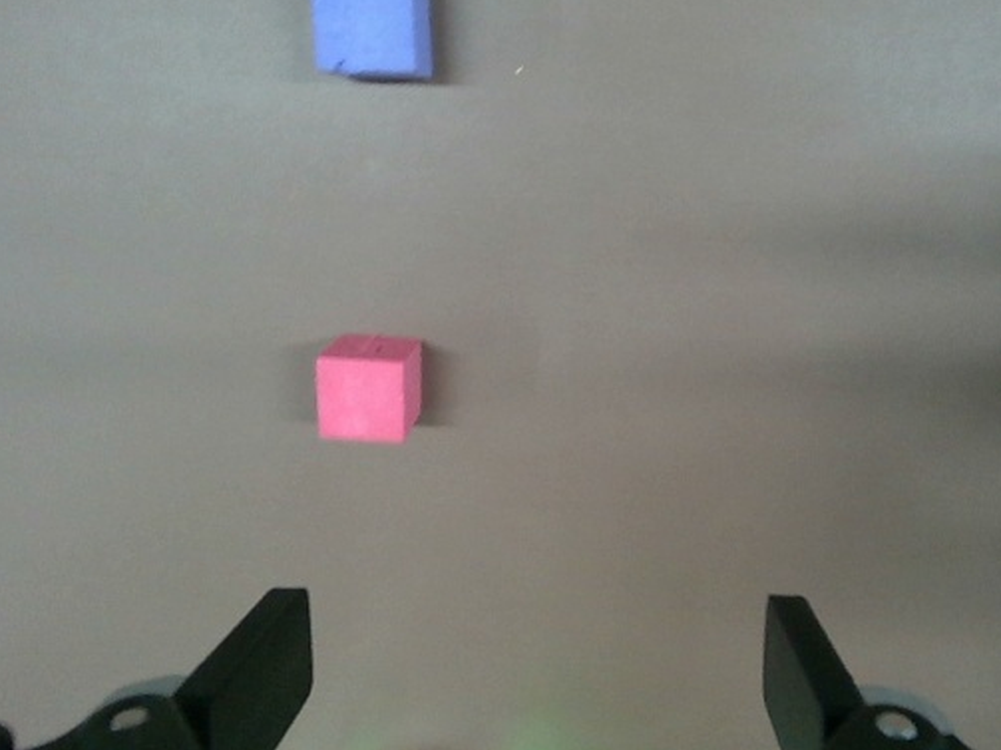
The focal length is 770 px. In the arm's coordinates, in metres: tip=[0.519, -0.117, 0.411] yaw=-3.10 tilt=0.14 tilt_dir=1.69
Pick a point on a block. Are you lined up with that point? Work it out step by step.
Block: at (371, 10)
Spot straight below the gripper: (566, 302)
Gap right in the image ≈ -0.111 m
Gap up in the image ≈ 0.193 m
Image right, in the arm's axes = (cos(yaw), sin(yaw)) = (cos(-3.10), sin(-3.10)) = (-0.999, -0.042)
Image up, in the arm's axes = (-sin(yaw), cos(yaw)) = (0.042, -0.999)
Move = gap right × image right + gap up × image up = -0.111 × (-0.999, -0.042) + 0.193 × (0.042, -0.999) = (0.119, -0.188) m
Target = tip + move = (0.519, -0.117) + (0.119, -0.188) = (0.638, -0.305) m
Length of the move = √(0.119² + (-0.188)²) = 0.222 m
Lined up (within 0.02 m)? 0.222 ≥ 0.02, so no
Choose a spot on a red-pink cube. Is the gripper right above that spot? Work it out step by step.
Red-pink cube: at (367, 373)
Spot straight below the gripper: (566, 302)
Gap right in the image ≈ -0.137 m
Gap up in the image ≈ -0.036 m
Image right, in the arm's axes = (cos(yaw), sin(yaw)) = (cos(-3.10), sin(-3.10)) = (-0.999, -0.042)
Image up, in the arm's axes = (-sin(yaw), cos(yaw)) = (0.042, -0.999)
Move = gap right × image right + gap up × image up = -0.137 × (-0.999, -0.042) + (-0.036) × (0.042, -0.999) = (0.135, 0.042) m
Target = tip + move = (0.519, -0.117) + (0.135, 0.042) = (0.654, -0.075) m
Length of the move = √(0.135² + 0.042²) = 0.141 m
Lined up (within 0.02 m)? 0.141 ≥ 0.02, so no
